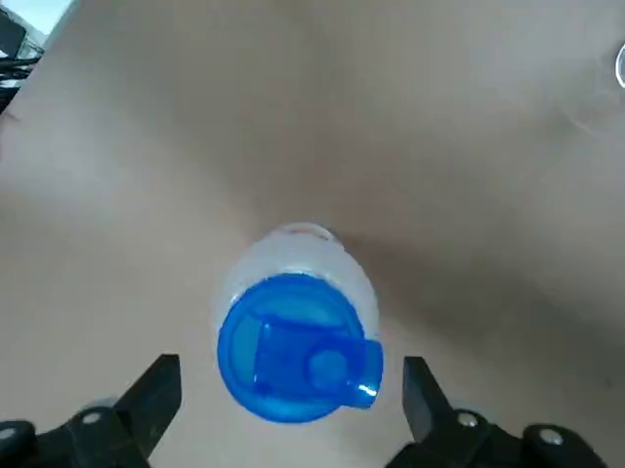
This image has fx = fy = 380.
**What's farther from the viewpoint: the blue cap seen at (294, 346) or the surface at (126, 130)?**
the surface at (126, 130)

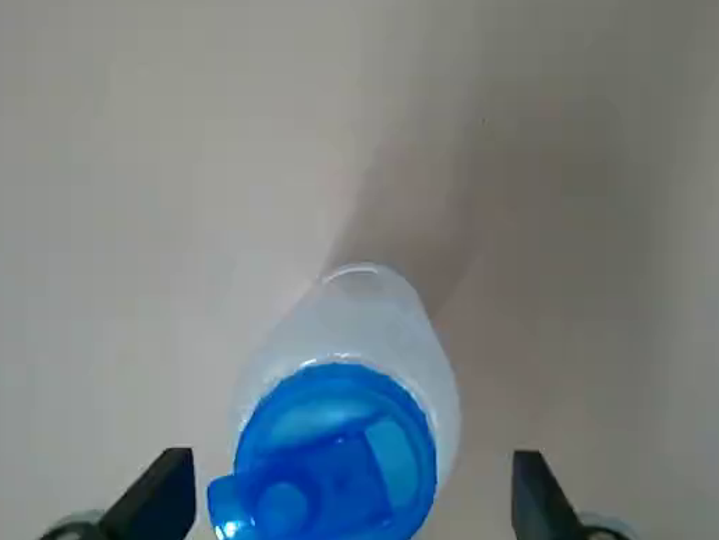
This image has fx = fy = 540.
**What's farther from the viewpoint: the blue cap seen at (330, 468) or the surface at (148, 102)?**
the surface at (148, 102)

